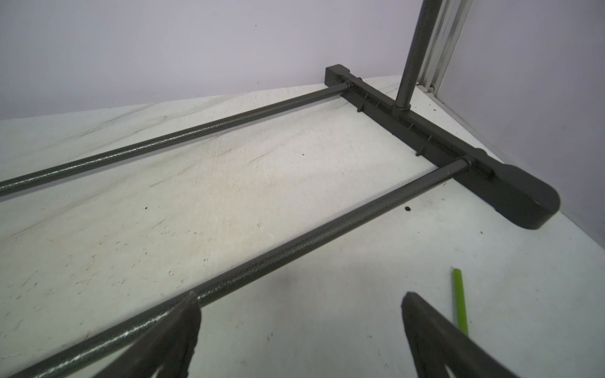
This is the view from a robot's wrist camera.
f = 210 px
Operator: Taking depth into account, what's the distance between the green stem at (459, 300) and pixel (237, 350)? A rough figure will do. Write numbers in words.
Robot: fifteen centimetres
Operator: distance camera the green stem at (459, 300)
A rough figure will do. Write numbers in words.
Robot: fourteen centimetres
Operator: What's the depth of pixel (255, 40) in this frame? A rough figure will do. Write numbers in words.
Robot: thirty-three centimetres
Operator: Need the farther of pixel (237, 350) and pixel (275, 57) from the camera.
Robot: pixel (275, 57)
